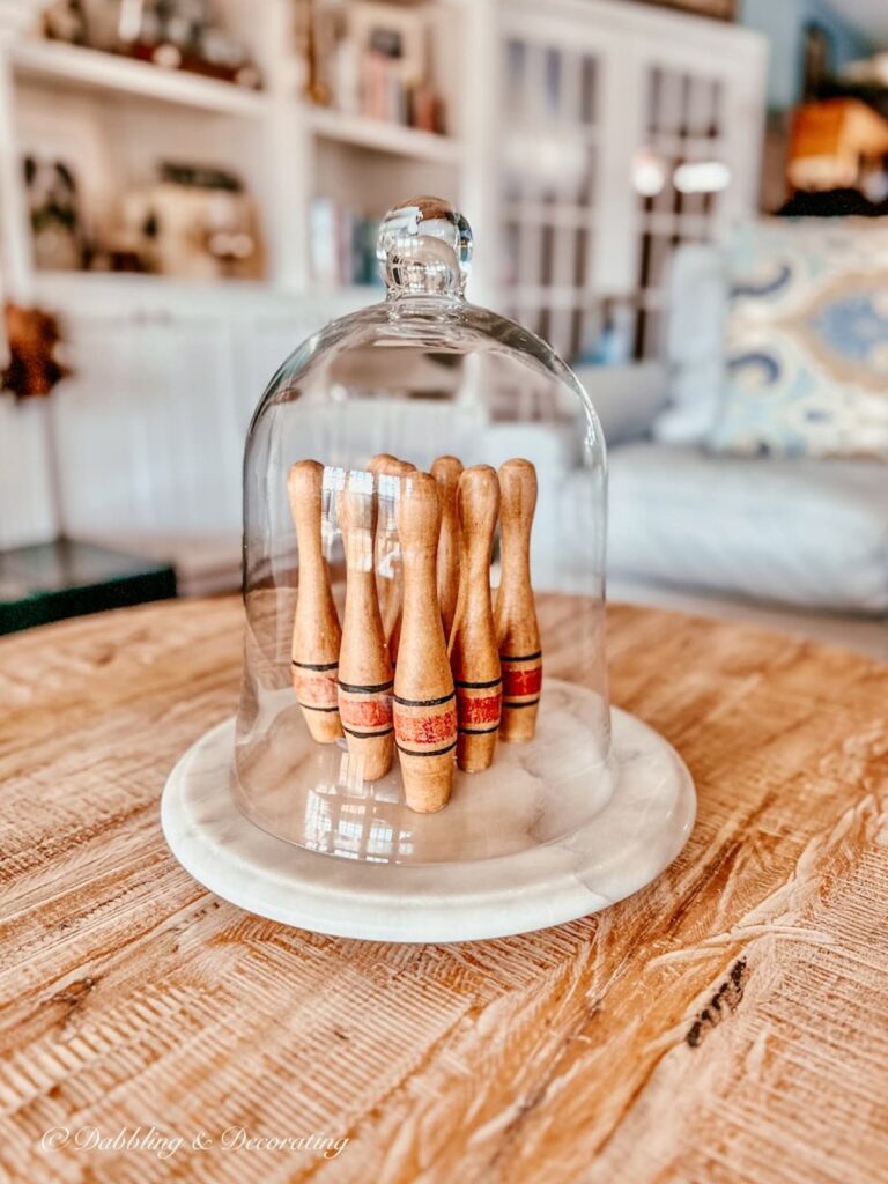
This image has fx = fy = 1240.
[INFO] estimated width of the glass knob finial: 0.041 m
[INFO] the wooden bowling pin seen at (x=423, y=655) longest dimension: 0.132 m
